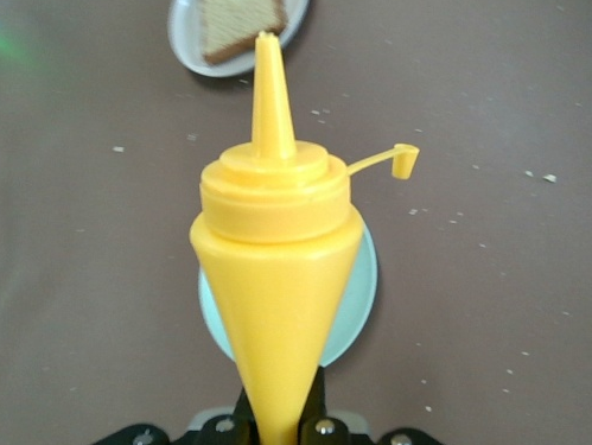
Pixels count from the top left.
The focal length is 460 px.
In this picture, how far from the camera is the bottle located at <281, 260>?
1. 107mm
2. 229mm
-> 1
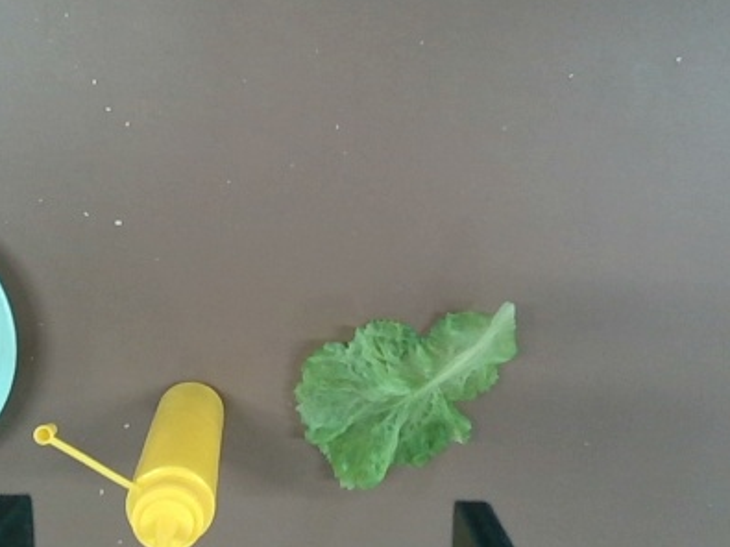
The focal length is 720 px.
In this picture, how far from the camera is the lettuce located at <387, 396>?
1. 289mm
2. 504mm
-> 2
